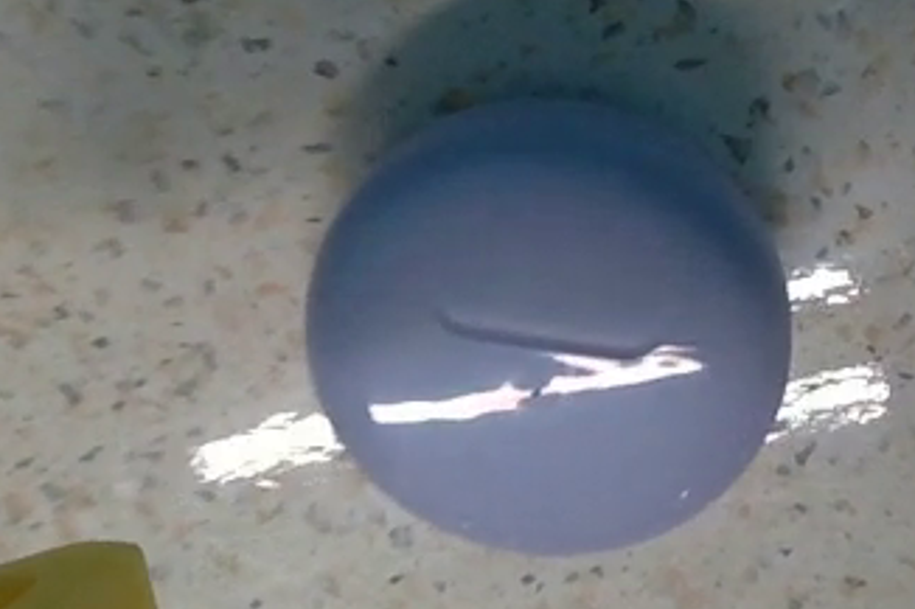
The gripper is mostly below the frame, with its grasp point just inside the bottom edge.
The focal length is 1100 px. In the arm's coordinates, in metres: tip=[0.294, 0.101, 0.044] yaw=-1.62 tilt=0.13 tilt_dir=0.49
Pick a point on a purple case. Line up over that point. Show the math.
Purple case: pixel (548, 324)
Where the gripper would land: (606, 469)
Offset right in the picture ≈ -0.005 m
Offset up in the picture ≈ 0.017 m
Picture right, in the arm's axes = (cos(yaw), sin(yaw)) = (cos(-1.62), sin(-1.62)) = (-0.049, -0.999)
Picture up, in the arm's axes = (-sin(yaw), cos(yaw)) = (0.999, -0.049)
Move = offset right × picture right + offset up × picture up = -0.005 × (-0.049, -0.999) + 0.017 × (0.999, -0.049) = (0.017, 0.004) m
New position = tip + move = (0.294, 0.101) + (0.017, 0.004) = (0.311, 0.105) m
Length of the move = √(0.017² + 0.004²) = 0.017 m
Lined up before the move (within 0.02 m)? 0.017 < 0.02, so yes
